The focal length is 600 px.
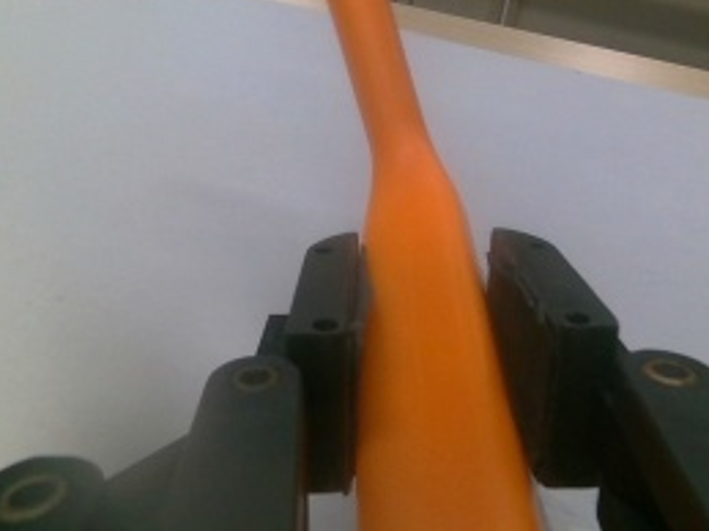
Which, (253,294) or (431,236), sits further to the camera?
(253,294)

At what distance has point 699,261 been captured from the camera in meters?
0.21

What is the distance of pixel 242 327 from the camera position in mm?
176

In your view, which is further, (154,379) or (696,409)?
(154,379)

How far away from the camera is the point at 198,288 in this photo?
186mm

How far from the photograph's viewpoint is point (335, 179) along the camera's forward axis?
23.5cm

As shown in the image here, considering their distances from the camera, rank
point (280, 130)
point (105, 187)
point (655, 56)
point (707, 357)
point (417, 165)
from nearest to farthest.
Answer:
point (417, 165)
point (707, 357)
point (105, 187)
point (280, 130)
point (655, 56)

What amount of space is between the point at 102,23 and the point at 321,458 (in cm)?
32.6

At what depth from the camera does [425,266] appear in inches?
3.83

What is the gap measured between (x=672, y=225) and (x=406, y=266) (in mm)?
176

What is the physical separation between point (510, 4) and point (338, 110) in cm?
122.1

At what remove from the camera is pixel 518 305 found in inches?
3.41

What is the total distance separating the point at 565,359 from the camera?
0.07 meters

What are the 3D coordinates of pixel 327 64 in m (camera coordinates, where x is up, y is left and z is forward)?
(0.106, 0.014, 0.310)

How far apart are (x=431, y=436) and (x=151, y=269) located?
13.9 centimetres

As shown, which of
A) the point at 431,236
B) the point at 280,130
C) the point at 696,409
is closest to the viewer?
the point at 696,409

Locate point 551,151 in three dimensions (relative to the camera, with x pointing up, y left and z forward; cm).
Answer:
(5.1, -8.8, 26.3)

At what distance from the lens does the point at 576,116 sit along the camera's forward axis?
0.29 m

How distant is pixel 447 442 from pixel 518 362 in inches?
0.69

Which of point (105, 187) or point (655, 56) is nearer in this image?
point (105, 187)

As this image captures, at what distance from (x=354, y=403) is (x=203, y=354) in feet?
0.32

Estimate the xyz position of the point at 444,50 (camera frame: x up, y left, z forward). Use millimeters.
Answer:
(124, -52, 336)

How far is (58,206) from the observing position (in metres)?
0.21
